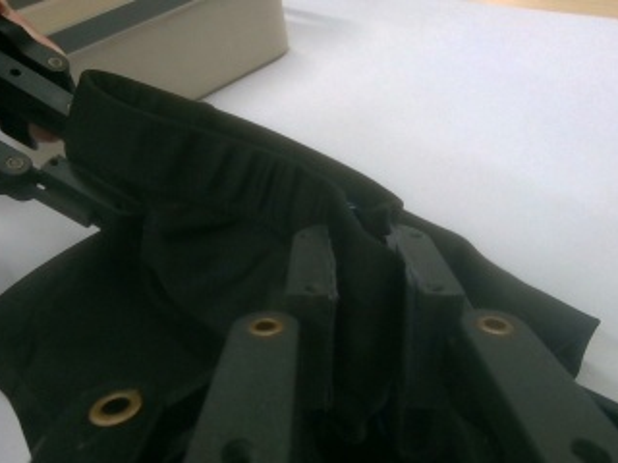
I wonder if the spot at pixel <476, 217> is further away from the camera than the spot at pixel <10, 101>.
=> yes
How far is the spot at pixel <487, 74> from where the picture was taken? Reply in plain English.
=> It's roughly 298 millimetres from the lens.
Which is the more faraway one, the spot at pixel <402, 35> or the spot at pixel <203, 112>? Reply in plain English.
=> The spot at pixel <402, 35>.
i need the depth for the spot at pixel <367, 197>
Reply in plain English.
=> The spot at pixel <367, 197> sits about 130 millimetres away.
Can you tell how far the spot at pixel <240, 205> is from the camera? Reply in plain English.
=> 132 millimetres.
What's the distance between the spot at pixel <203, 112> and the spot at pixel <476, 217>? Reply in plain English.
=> About 140 millimetres apart.
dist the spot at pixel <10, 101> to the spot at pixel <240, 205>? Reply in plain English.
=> Best guess: 113 millimetres.
